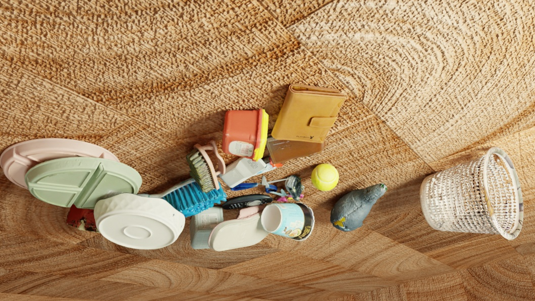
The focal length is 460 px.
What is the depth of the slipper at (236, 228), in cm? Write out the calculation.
Edges: (208, 244), (267, 232)
True size across the line of sight ≈ 16.4 cm
Apparent size = √((267 - 208)² + (244 - 232)²) = 60 px
Distance from the camera = focal length · true size / apparent size = 460 · 16.4 / 60 = 125.7 cm
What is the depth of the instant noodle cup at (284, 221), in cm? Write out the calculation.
Edges: (260, 221), (314, 221)
True size across the line of sight ≈ 14.7 cm
Apparent size = 314 - 260 = 54 px
Distance from the camera = focal length · true size / apparent size = 460 · 14.7 / 54 = 125.2 cm
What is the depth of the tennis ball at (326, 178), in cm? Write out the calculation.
Edges: (311, 177), (339, 177)
True size across the line of sight ≈ 6.7 cm
Apparent size = 339 - 311 = 28 px
Distance from the camera = focal length · true size / apparent size = 460 · 6.7 / 28 = 110.1 cm
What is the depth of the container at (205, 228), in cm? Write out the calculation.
Edges: (209, 208), (209, 248)
True size across the line of sight ≈ 11.2 cm
Apparent size = 248 - 208 = 40 px
Distance from the camera = focal length · true size / apparent size = 460 · 11.2 / 40 = 128.8 cm
